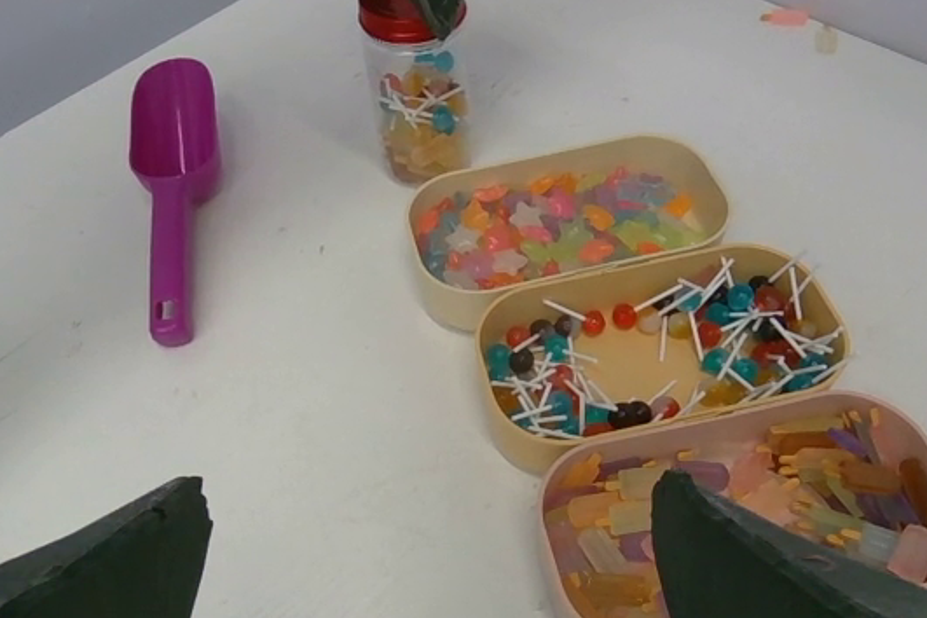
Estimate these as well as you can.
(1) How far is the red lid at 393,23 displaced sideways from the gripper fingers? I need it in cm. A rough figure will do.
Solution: From here, 2cm left.
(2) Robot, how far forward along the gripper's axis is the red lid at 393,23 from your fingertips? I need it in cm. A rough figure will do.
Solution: Approximately 36cm.
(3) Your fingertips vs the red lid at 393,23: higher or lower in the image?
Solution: The fingertips are lower in the image.
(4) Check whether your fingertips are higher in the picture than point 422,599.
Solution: Yes.
